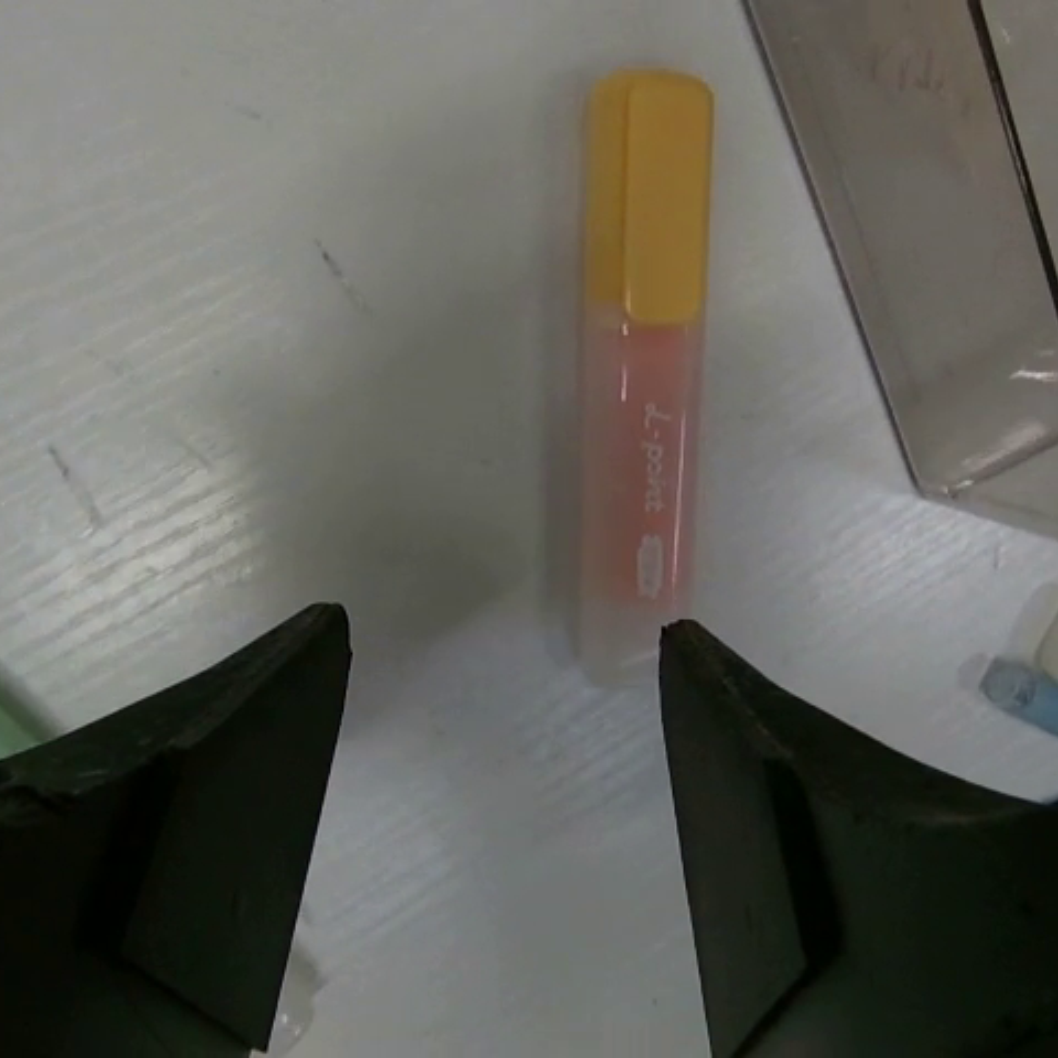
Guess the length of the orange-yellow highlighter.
11.8 cm
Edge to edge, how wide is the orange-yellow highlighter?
2.3 cm
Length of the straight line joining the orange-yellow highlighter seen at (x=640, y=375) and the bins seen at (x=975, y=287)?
7.9 cm
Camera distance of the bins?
18.4 cm
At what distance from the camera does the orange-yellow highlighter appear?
16.7 cm
